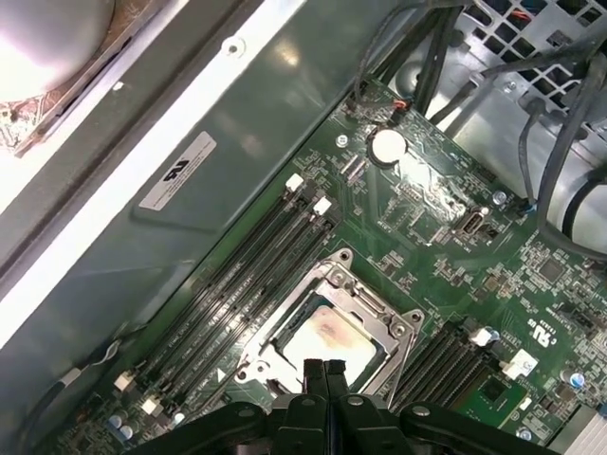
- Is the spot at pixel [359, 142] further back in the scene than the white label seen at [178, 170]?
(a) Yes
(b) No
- a
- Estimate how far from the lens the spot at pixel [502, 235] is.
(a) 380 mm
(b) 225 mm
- b
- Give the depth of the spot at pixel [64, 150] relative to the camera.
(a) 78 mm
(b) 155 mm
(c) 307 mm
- a
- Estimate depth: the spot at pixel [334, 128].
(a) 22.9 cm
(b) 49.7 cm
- a
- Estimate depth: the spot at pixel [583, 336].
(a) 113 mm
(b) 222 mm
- b
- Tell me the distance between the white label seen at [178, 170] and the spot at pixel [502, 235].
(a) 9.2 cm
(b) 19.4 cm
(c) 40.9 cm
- b
